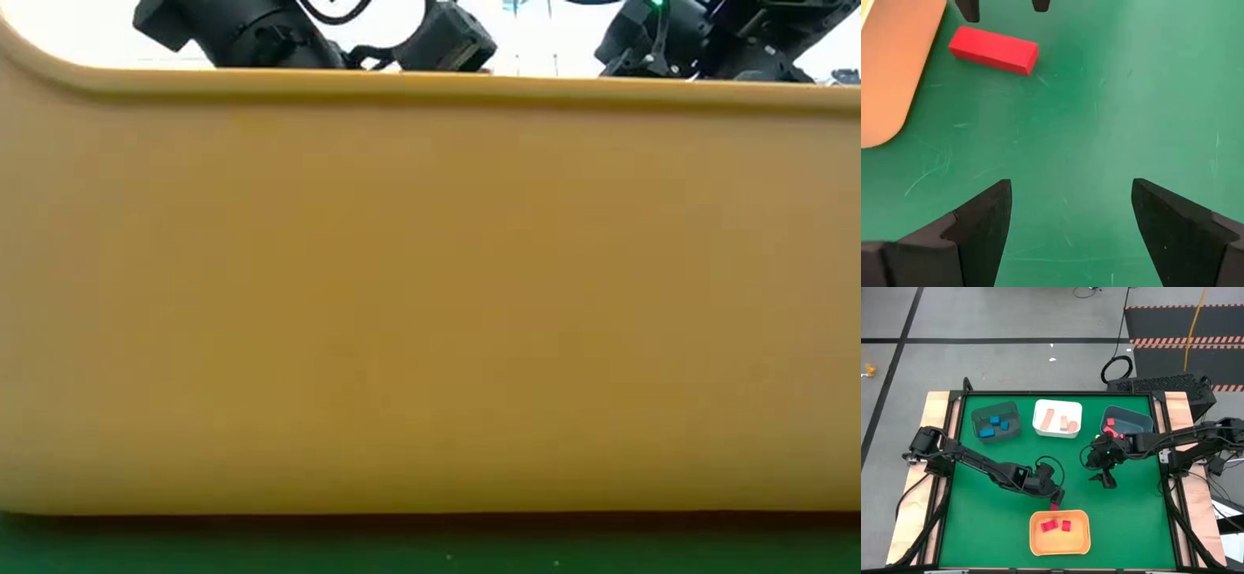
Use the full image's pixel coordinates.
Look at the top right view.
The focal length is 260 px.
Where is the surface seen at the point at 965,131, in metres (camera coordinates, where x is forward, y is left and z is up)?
(0.211, 0.072, 0.010)

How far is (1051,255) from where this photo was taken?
6.78 inches

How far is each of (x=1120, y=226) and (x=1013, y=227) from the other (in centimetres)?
7.4

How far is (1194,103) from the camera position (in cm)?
19.9

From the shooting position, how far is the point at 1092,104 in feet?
0.68

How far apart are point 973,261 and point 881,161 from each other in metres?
0.19

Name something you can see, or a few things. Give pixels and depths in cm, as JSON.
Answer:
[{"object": "bar", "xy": [993, 48], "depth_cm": 21.8}]

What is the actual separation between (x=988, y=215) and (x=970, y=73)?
0.19m

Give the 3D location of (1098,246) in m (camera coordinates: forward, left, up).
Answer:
(0.171, -0.030, -0.069)

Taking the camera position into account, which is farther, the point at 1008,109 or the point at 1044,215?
the point at 1008,109

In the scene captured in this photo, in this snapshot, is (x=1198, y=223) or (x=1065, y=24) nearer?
(x=1198, y=223)

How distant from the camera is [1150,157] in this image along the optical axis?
0.618ft

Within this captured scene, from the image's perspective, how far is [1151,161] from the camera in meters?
0.19

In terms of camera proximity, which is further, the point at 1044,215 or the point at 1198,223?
the point at 1044,215

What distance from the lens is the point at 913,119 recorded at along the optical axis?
220 millimetres

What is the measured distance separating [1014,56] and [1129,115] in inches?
4.14

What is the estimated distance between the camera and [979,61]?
22.9 cm

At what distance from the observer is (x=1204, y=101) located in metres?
0.20
